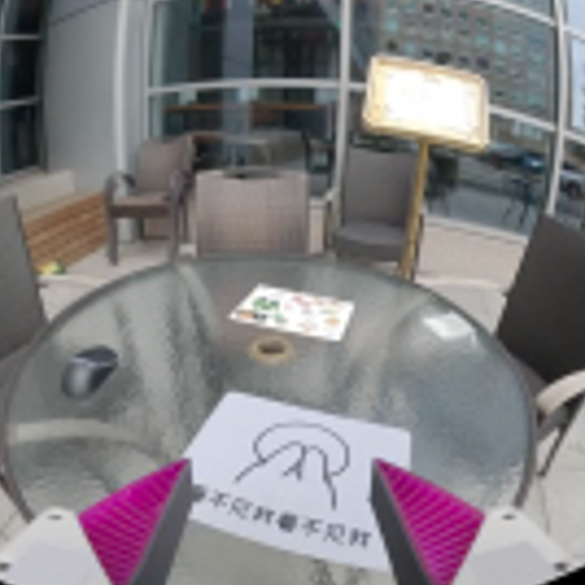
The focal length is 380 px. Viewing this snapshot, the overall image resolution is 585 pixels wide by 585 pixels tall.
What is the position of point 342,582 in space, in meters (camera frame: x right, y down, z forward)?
(0.051, 0.271, 0.280)

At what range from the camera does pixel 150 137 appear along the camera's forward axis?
3134 millimetres

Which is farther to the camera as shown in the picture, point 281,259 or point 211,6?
point 211,6

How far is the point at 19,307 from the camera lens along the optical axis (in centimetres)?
108.4

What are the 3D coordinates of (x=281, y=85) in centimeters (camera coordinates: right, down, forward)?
(-7.2, -170.7, 280.6)

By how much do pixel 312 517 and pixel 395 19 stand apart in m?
3.150

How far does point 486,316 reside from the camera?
87.55 inches

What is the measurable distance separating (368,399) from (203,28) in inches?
139.54

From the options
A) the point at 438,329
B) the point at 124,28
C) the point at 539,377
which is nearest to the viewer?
the point at 438,329

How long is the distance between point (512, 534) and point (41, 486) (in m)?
0.478

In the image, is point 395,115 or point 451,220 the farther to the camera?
point 451,220

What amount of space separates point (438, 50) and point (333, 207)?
1.558 meters

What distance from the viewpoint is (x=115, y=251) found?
9.135ft

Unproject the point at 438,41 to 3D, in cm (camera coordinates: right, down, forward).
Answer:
(113.6, -194.3, 228.6)

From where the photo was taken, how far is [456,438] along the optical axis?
18.01 inches

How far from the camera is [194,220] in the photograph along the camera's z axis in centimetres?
327.1

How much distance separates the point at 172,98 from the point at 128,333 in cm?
326.1

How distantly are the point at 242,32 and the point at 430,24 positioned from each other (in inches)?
62.00

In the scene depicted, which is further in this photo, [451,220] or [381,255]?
[451,220]

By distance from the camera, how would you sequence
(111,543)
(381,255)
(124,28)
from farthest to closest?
(124,28), (381,255), (111,543)

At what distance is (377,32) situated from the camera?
2380mm

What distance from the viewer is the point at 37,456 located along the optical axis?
0.379 meters

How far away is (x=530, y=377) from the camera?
1082 mm
